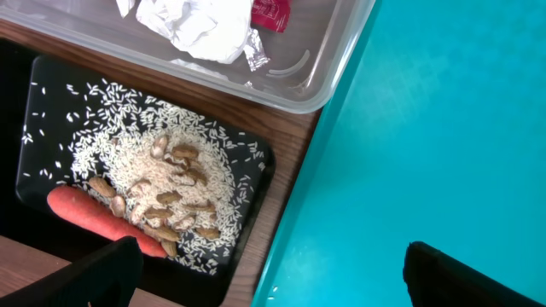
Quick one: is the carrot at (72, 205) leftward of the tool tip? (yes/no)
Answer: yes
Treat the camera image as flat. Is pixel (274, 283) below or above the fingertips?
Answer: below
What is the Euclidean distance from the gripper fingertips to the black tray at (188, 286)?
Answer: 24.4 centimetres
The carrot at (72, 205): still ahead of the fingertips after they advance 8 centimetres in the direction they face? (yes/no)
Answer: yes
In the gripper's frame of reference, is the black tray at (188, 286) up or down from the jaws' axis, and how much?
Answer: down 18.5 centimetres
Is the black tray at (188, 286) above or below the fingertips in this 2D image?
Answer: below
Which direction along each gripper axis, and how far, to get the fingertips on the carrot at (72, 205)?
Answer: left 20.4 centimetres / down 9.6 centimetres / forward 15.6 centimetres
